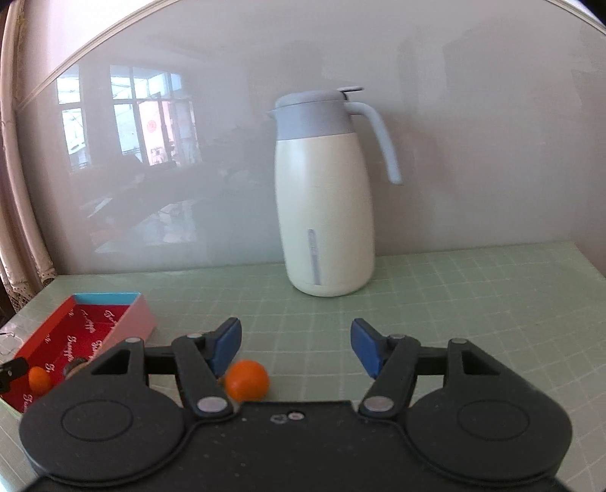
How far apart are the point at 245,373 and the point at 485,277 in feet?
1.16

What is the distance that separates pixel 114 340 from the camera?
270mm

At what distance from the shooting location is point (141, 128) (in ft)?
1.45

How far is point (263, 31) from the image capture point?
343 millimetres

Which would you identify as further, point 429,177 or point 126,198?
point 126,198

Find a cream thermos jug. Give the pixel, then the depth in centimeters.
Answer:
[325,196], 32.5 centimeters

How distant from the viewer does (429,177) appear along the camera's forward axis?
0.41 meters

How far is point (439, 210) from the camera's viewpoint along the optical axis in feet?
1.42

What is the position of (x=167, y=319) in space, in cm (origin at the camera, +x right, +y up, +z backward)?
(-19.3, -9.2, -38.2)

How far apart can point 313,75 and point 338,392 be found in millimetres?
428

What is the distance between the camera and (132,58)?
376 mm

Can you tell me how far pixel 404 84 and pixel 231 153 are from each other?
0.999 ft

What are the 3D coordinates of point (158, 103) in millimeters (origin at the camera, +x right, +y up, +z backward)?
(-255, 284, -417)

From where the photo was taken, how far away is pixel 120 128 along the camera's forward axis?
1.462 ft

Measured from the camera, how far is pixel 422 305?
0.33 meters

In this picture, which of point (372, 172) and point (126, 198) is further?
point (126, 198)

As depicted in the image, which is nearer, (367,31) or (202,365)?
(202,365)

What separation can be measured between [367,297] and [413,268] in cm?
10.1
